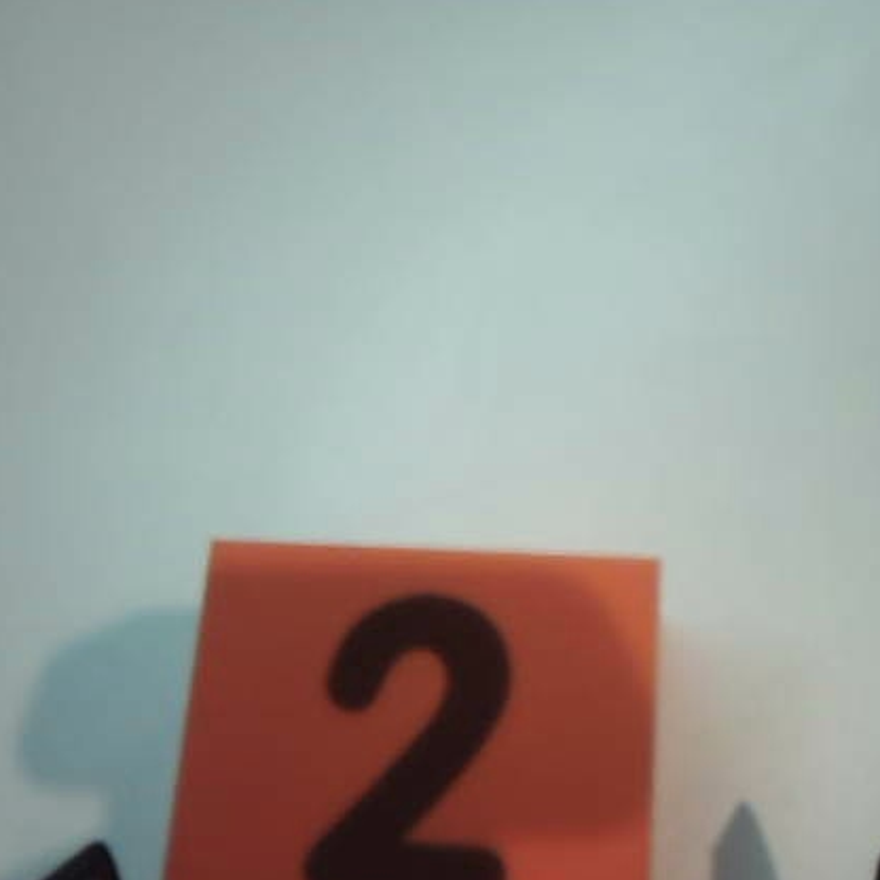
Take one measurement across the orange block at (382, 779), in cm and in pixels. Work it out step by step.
Physical size ≈ 5.0 cm
Opposite edges: (180, 773), (649, 789)
Apparent size = sqrt((649 - 180)^2 + (789 - 773)^2) = 469 px
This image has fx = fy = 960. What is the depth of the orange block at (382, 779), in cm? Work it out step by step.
Depth = focal length * physical size / apparent size = 960 * 5.0 / 469 = 10.2 cm
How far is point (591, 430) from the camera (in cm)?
16.4
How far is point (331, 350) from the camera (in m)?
0.170
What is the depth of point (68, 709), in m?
0.157
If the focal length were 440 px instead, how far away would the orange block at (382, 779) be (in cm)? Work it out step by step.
Depth = focal length * physical size / apparent size = 440 * 5.0 / 469 = 4.7 cm
